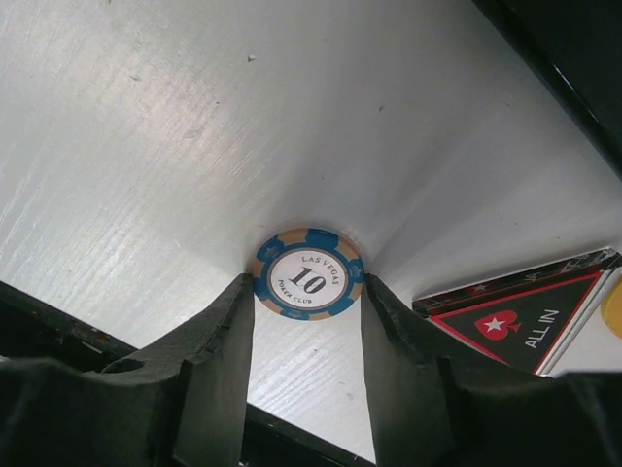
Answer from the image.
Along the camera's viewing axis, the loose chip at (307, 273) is 14.1 centimeters out.
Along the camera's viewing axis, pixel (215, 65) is 11.0 centimeters out.
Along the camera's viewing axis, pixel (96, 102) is 11.6 centimeters out.
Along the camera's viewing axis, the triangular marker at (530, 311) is 14.7 centimeters out.
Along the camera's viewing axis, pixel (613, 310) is 15.3 centimeters out.
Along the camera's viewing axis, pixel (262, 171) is 12.7 centimeters out.
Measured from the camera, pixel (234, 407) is 9.9 centimeters away.
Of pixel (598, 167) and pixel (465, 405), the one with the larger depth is pixel (598, 167).
